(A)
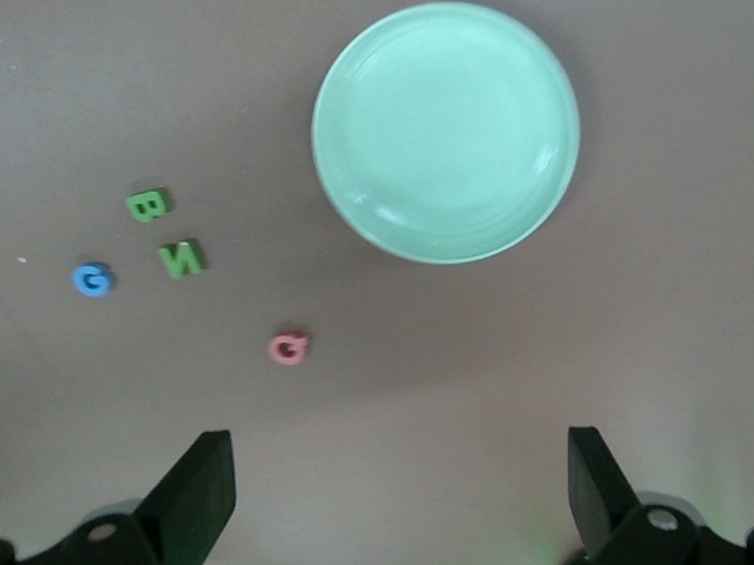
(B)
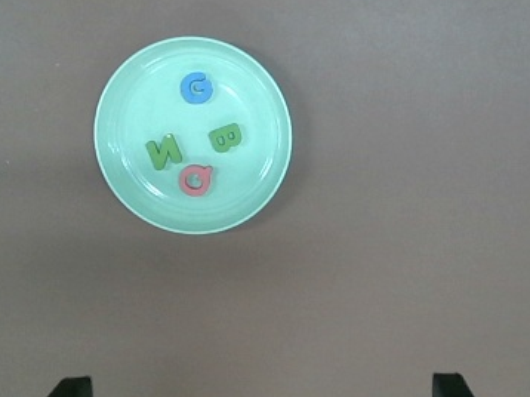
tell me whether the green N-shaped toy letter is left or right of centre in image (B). left
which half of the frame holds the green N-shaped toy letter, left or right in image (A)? left
